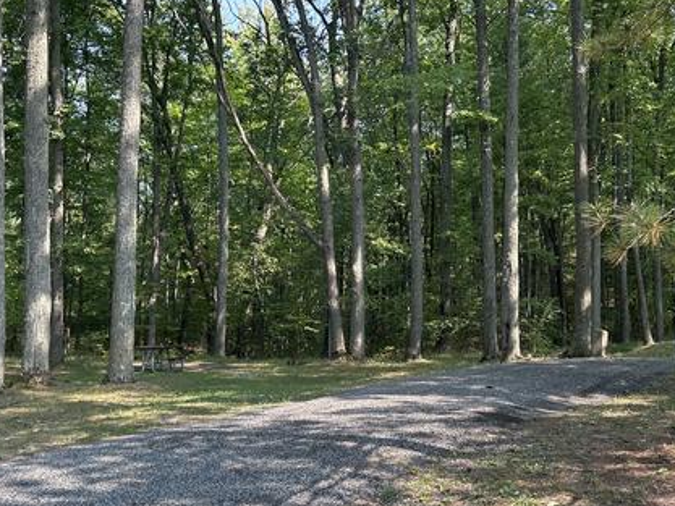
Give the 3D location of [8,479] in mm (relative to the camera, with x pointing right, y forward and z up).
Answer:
(-2404, 5446, -1670)

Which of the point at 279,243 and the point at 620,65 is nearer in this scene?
the point at 620,65

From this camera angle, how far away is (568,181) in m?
23.5

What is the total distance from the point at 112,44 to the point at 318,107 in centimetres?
699

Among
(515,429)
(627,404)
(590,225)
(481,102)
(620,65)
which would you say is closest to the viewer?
(590,225)

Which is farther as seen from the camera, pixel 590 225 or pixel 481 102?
pixel 481 102

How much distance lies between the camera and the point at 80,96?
24.1 meters

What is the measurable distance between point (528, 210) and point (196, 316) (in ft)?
48.5

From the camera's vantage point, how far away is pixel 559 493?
4.90 metres

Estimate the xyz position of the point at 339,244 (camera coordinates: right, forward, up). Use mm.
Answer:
(91, 27531, 275)

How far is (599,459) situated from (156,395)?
730 centimetres

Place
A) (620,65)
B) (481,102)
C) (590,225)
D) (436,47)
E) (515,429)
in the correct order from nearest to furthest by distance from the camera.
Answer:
(590,225)
(515,429)
(481,102)
(620,65)
(436,47)

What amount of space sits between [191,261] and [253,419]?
21.9 metres

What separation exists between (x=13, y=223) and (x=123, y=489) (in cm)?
2978

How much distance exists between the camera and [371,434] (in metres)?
6.67

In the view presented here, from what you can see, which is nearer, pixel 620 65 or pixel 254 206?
pixel 620 65

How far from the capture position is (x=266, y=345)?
30.6 metres

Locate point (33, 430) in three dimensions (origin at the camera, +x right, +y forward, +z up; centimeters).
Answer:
(-328, 805, -194)

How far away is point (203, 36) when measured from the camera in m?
24.0

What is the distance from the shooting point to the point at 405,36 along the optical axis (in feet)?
66.6

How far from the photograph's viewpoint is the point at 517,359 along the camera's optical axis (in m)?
14.9

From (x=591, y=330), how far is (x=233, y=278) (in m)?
15.0

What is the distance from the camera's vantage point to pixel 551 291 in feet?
106
